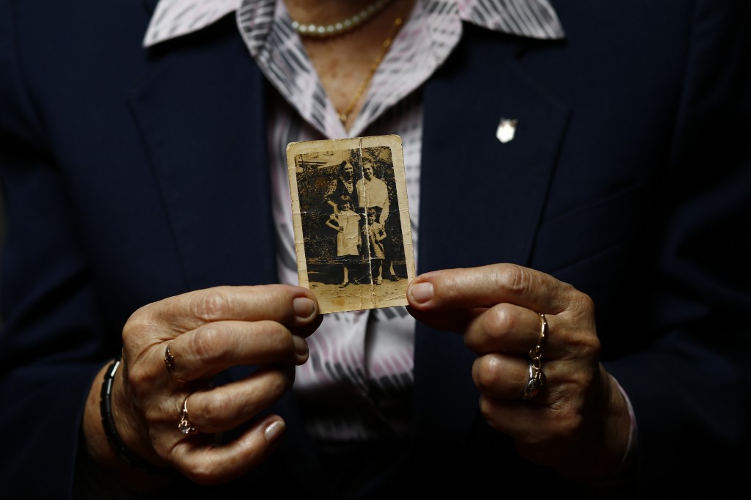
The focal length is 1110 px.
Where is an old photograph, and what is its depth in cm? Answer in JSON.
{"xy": [351, 221], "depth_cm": 53.5}
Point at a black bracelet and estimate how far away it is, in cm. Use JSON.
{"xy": [111, 427], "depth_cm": 58.3}
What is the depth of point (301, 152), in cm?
53.7
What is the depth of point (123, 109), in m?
0.645
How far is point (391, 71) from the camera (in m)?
0.652
